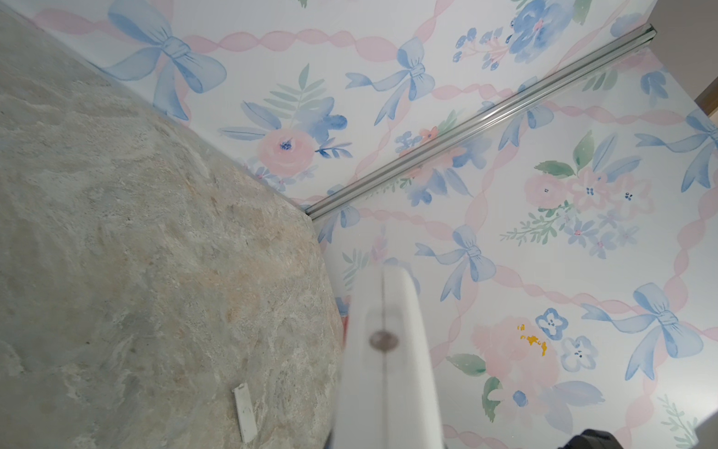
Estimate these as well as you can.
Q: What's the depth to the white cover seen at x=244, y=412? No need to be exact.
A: approximately 14 inches
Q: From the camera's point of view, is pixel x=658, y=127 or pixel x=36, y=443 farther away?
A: pixel x=658, y=127
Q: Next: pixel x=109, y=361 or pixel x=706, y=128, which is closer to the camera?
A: pixel x=109, y=361
